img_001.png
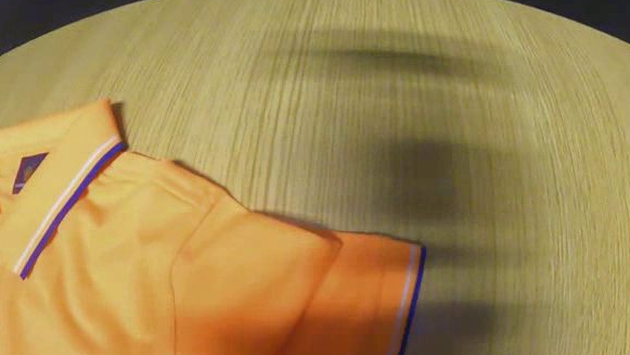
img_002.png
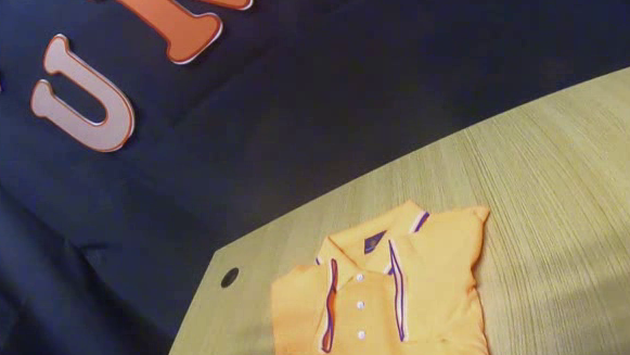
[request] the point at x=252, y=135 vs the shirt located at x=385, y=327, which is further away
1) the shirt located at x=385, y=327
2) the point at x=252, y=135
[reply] 2
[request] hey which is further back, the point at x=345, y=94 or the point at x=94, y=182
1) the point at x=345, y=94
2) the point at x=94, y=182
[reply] 2
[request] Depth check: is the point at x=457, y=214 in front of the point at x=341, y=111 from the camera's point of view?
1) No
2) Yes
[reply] 2
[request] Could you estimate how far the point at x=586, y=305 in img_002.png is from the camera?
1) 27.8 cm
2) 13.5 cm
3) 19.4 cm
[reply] 3
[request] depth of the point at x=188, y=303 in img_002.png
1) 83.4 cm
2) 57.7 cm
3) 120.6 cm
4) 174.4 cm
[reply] 1
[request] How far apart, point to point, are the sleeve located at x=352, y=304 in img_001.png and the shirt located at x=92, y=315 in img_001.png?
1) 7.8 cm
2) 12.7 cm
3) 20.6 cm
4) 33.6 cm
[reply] 2
